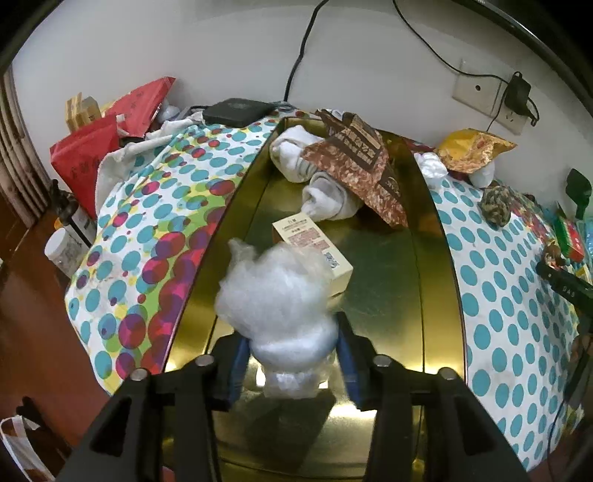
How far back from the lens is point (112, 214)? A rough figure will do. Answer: Maybe 251 millimeters.
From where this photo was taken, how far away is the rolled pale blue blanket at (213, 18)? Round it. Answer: There isn't a rolled pale blue blanket in this view.
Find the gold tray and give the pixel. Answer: (437, 260)
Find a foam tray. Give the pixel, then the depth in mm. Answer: I can't find the foam tray in this picture.
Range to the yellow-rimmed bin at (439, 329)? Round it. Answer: I don't see a yellow-rimmed bin.
